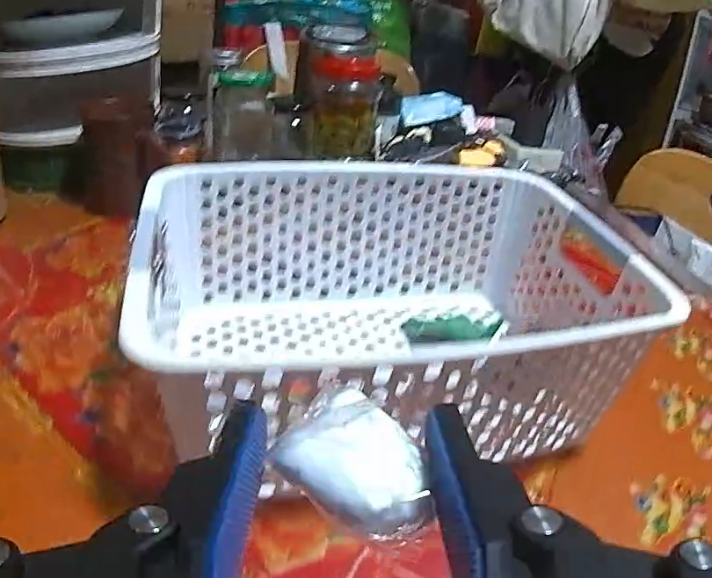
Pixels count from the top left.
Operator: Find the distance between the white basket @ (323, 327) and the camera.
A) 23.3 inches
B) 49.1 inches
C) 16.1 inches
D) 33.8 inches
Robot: C
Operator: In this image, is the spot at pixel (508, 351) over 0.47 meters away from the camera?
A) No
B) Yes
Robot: A
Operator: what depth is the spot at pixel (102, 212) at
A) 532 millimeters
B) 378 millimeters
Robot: A
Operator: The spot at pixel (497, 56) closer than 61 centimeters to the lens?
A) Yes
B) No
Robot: B
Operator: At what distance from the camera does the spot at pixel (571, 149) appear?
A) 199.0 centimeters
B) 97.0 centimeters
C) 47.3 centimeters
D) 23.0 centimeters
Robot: B
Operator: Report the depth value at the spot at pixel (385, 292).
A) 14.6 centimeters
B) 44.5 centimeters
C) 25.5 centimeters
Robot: B
